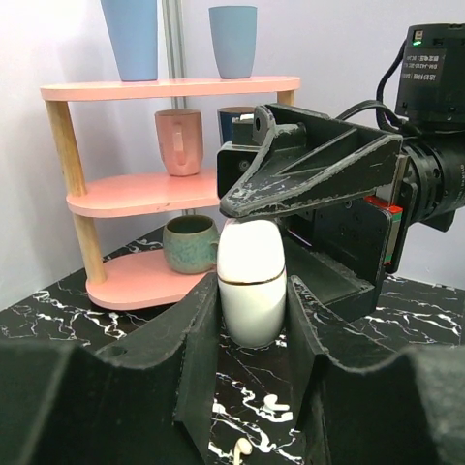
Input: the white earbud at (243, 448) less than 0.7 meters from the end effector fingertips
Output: yes
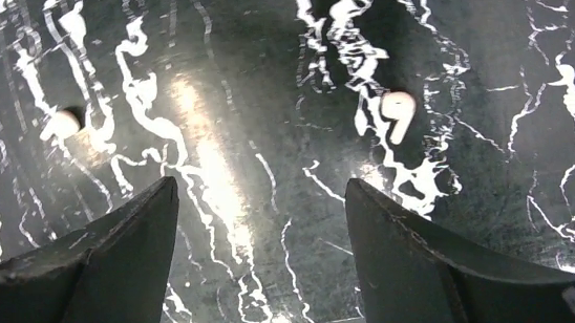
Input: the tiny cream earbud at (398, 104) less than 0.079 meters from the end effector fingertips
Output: no
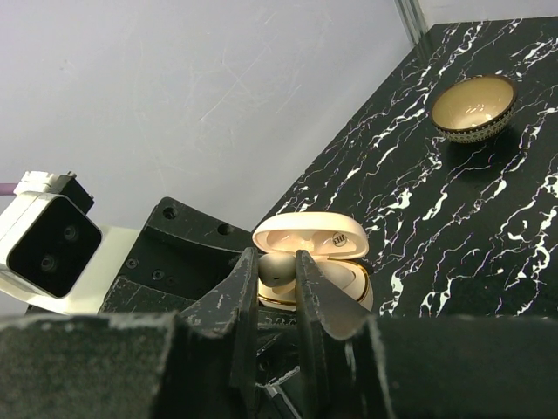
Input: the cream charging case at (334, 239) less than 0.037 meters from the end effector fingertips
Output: yes
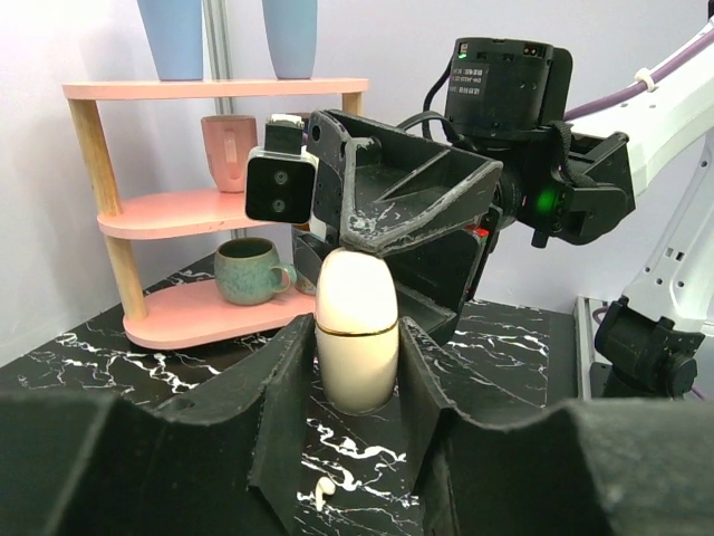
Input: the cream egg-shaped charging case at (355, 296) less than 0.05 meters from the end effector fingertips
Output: yes
